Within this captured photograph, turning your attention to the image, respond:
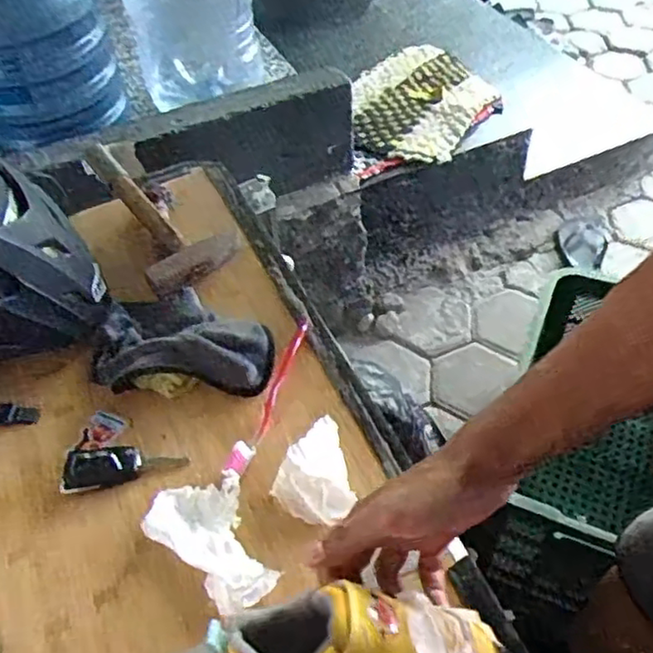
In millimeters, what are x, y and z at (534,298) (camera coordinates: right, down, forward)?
(523, -70, 1666)

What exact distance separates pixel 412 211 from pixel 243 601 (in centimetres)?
126.1

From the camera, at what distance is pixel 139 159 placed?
1154 millimetres

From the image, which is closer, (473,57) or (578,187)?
(578,187)

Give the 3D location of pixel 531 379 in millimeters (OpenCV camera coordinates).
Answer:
(129, 33, 415)

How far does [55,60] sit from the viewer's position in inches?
42.50

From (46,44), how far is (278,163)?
0.442 metres

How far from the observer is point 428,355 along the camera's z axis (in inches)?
62.09

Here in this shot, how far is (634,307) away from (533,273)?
1.375 m

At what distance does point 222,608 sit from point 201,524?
0.075m

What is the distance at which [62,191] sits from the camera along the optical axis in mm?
1091

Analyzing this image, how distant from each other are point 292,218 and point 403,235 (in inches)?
18.11

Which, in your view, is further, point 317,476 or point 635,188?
point 635,188

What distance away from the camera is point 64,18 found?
3.400 feet

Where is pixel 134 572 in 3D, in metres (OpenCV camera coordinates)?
(-0.160, 0.205, 0.553)

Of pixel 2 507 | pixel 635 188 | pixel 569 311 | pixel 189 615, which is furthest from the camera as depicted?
pixel 635 188

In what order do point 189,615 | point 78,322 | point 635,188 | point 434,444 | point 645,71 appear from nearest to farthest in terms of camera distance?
point 189,615, point 78,322, point 434,444, point 635,188, point 645,71

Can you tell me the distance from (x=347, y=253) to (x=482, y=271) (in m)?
0.456

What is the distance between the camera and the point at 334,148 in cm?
131.8

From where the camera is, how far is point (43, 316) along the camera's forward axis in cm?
64.2

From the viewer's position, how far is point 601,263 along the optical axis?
1.732 m

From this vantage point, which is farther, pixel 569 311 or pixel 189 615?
pixel 569 311

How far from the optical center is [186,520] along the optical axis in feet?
1.865
